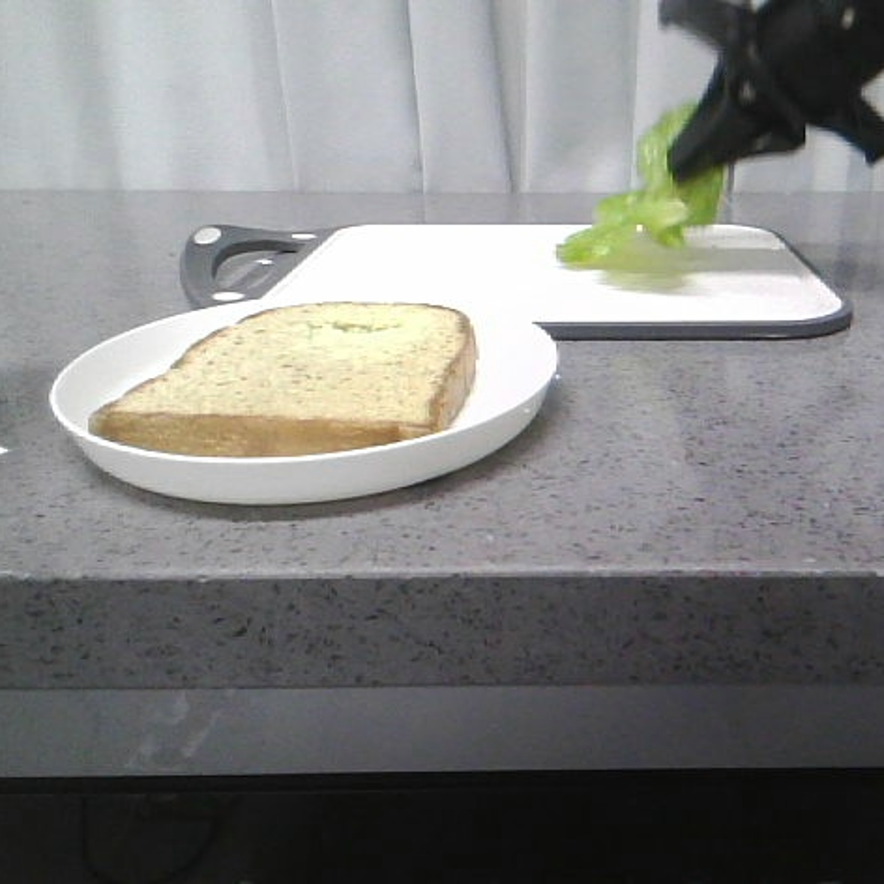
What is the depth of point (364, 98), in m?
0.812
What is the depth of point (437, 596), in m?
0.260
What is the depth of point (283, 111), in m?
0.818
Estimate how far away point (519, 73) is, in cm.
84.1
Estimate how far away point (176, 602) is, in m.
0.261
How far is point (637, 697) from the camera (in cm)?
30.0
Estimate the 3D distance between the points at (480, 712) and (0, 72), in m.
0.807
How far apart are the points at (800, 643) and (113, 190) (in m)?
0.814
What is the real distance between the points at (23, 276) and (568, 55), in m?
0.550
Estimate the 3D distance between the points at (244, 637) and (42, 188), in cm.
76.0
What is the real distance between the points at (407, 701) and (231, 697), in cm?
5.7
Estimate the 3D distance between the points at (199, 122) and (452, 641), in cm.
73.5
